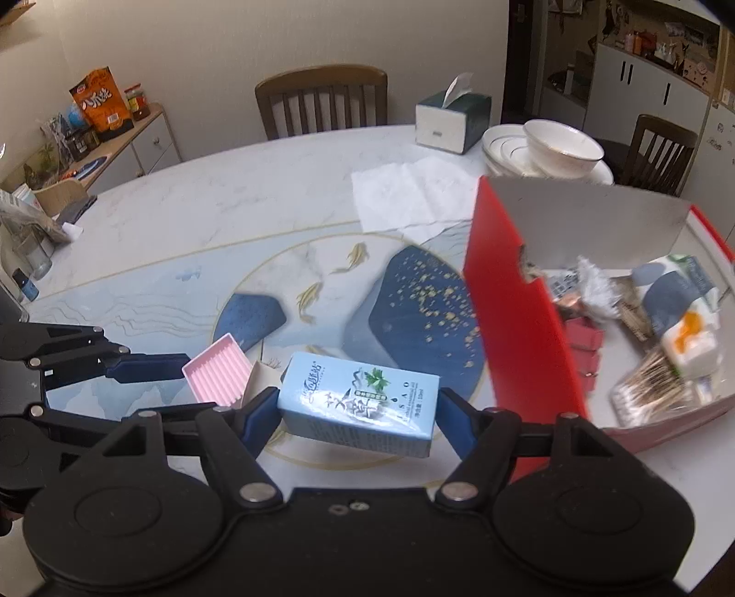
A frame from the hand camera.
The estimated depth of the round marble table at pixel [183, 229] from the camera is 41 centimetres.
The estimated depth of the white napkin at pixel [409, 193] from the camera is 41 centimetres.
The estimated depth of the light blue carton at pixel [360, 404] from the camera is 13 centimetres.
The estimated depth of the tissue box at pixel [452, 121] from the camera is 44 centimetres.
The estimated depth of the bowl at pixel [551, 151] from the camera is 33 centimetres.
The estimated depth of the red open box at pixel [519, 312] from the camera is 19 centimetres.
